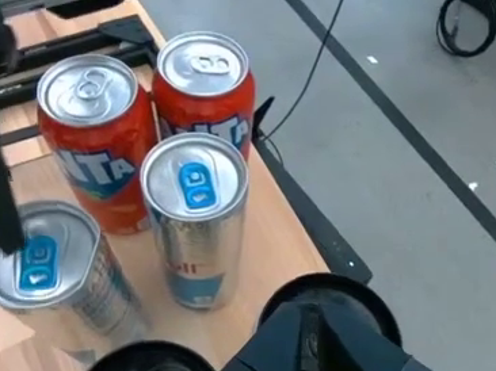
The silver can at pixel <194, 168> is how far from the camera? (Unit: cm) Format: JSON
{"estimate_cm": 21.6}
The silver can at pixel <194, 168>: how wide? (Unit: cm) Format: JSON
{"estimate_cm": 4.5}
